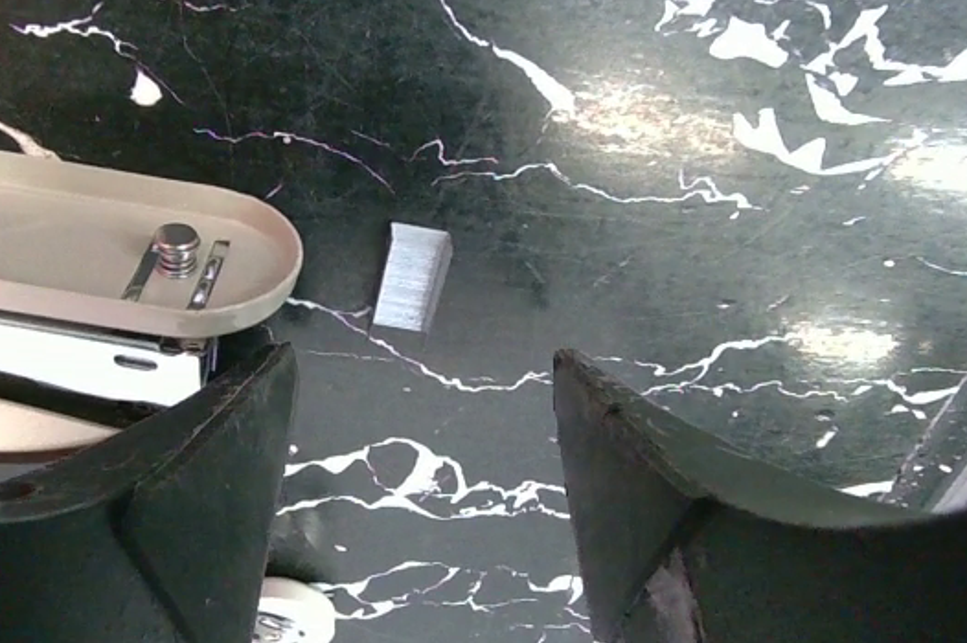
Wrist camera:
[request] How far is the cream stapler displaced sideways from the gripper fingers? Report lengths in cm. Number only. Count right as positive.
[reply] -5.4
